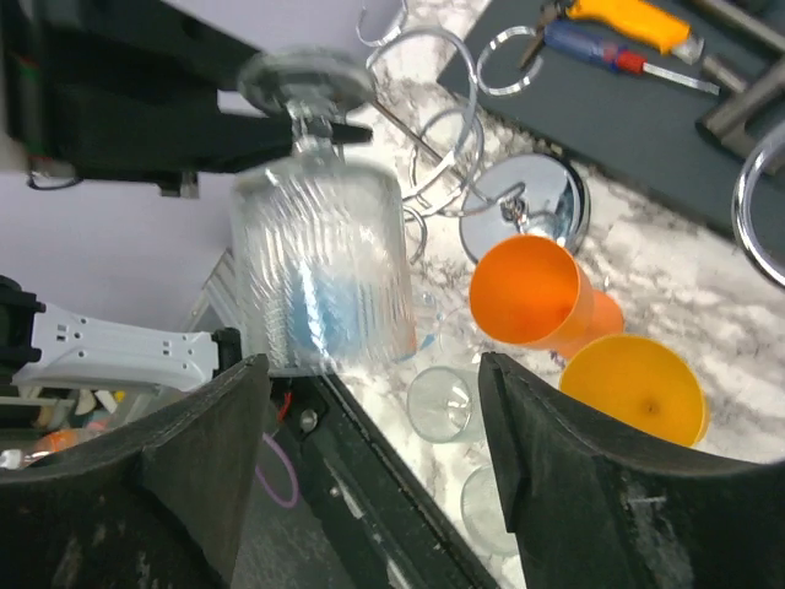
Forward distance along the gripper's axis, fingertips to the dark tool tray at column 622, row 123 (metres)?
0.336 m
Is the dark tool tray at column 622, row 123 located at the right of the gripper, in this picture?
Yep
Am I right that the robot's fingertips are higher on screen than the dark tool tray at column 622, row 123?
Nope
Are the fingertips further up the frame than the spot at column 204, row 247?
Nope
